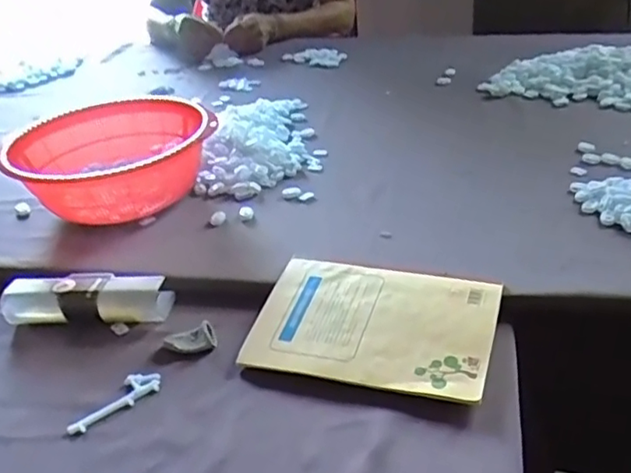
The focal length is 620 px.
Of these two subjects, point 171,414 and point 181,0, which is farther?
point 181,0

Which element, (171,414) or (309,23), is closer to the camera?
(171,414)

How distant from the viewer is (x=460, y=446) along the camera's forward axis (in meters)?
0.44

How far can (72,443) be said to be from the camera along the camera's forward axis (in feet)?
1.62

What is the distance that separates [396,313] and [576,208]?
28.0 cm

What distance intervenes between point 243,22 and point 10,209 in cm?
75.9

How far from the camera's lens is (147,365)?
0.55 m

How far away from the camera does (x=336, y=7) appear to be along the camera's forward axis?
1533 mm

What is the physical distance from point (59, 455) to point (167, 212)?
343 mm

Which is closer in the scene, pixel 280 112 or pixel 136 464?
pixel 136 464

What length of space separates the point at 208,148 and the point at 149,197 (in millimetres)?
116

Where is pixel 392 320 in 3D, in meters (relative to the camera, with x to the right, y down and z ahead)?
(0.067, 0.074, 0.539)

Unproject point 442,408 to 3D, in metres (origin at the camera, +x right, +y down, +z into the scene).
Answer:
(0.098, 0.133, 0.470)

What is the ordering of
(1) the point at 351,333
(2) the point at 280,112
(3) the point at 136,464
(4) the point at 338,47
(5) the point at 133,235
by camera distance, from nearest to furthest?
(3) the point at 136,464 < (1) the point at 351,333 < (5) the point at 133,235 < (2) the point at 280,112 < (4) the point at 338,47

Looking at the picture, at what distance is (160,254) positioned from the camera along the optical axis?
0.73 metres

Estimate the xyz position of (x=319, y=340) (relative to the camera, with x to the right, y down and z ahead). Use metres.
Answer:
(0.003, 0.091, 0.539)

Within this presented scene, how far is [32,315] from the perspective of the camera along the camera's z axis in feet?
2.02

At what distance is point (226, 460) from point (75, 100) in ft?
3.29

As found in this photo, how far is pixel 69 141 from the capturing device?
0.83m

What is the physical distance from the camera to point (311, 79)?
127.2 cm

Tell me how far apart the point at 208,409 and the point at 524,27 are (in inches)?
45.54

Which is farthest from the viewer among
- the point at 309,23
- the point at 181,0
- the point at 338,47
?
the point at 181,0

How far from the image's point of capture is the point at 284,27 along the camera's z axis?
150.3cm
